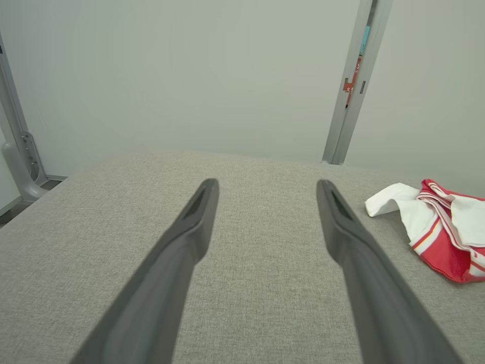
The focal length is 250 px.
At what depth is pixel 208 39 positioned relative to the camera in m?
0.641

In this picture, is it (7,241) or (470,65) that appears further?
(470,65)

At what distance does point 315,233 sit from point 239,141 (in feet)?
1.748

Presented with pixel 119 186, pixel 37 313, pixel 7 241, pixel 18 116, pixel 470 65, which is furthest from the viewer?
pixel 18 116

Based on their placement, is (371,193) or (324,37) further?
(324,37)

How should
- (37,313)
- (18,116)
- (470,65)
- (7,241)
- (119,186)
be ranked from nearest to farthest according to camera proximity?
(37,313) < (7,241) < (119,186) < (470,65) < (18,116)

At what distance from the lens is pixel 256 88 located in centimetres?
69.1

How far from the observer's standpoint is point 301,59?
0.645 metres

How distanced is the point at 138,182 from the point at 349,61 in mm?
611

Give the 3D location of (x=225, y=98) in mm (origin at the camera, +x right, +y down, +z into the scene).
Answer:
(-48, -243, 714)

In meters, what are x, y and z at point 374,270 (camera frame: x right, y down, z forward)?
(0.035, 0.024, 0.064)

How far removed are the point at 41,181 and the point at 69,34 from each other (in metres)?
0.504

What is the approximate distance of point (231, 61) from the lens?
26.13 inches

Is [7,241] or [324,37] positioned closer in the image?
[7,241]

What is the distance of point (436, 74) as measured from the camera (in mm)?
628

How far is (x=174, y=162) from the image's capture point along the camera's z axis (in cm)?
43.4

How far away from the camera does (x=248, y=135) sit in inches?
30.14

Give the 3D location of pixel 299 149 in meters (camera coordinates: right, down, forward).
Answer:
(0.182, -0.106, 0.775)

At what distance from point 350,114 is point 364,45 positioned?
18.7 centimetres

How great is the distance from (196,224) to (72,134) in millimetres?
914

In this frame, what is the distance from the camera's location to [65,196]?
350mm

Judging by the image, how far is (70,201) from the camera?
33.7cm

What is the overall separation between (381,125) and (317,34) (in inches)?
12.90
